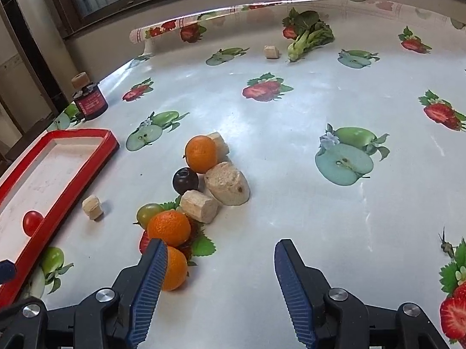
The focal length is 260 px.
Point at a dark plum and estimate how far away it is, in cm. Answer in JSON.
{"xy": [185, 179], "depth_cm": 24.7}
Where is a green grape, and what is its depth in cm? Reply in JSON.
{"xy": [149, 212], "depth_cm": 23.0}
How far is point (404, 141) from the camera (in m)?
0.237
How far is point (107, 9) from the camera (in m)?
1.546
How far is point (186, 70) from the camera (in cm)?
50.6
